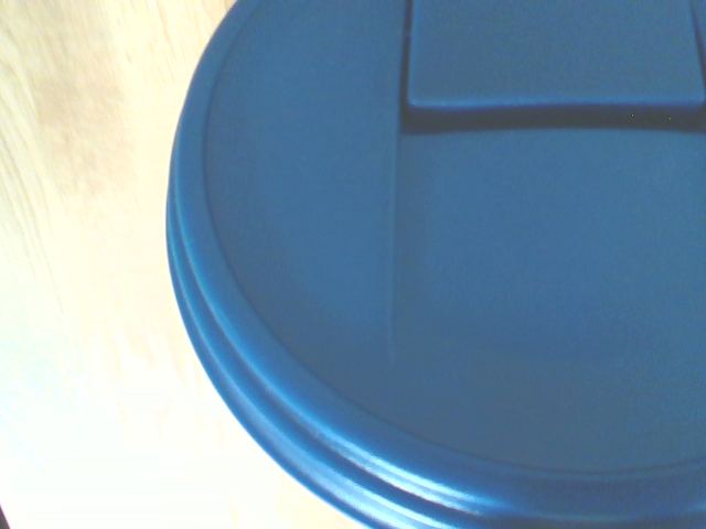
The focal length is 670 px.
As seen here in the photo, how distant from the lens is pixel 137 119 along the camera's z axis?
31.5 centimetres

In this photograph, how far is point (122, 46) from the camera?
0.301 m

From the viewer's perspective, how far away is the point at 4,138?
32.4 cm

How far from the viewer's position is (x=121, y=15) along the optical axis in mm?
295

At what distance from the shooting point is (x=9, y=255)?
0.353m

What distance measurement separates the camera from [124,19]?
0.296m

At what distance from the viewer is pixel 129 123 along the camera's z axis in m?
0.316

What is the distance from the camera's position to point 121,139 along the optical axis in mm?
319
